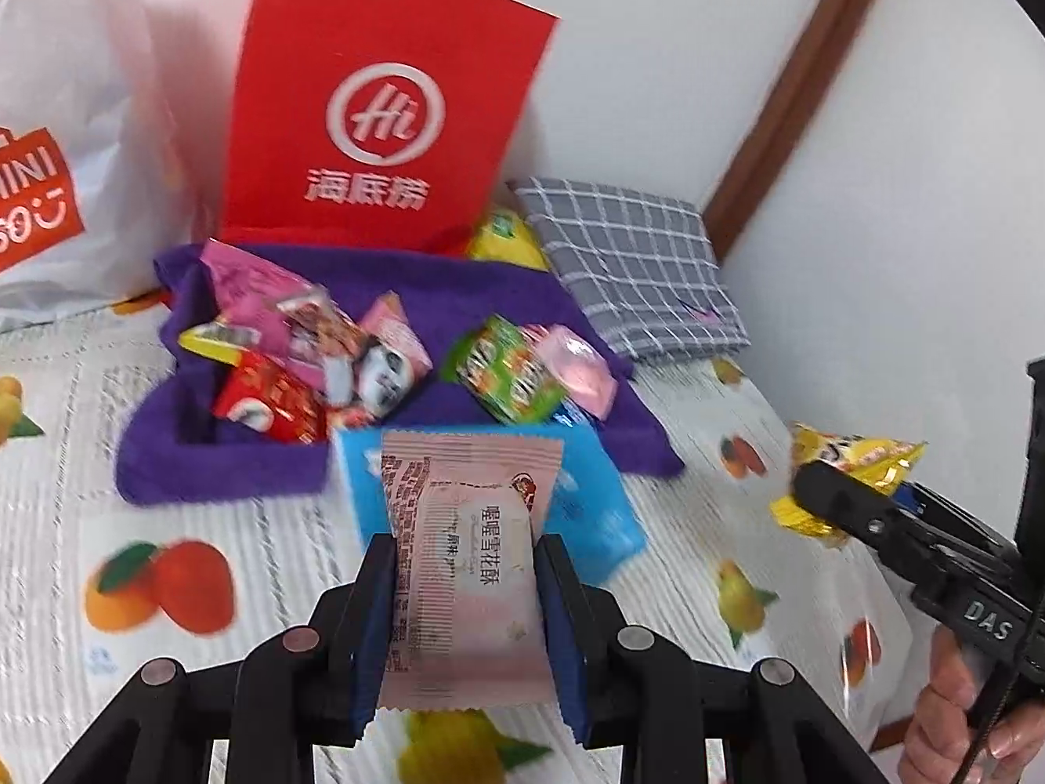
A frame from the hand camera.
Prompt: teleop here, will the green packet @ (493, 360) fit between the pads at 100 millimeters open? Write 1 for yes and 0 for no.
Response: 1

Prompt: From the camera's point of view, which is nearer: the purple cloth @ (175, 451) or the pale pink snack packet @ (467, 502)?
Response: the pale pink snack packet

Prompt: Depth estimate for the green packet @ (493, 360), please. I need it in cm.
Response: 31.3 centimeters

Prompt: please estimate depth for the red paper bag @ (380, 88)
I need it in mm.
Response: 275 millimeters

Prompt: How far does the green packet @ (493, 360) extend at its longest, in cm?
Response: 8.1 centimeters

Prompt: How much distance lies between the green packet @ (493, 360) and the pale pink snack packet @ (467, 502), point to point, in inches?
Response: 7.8 inches

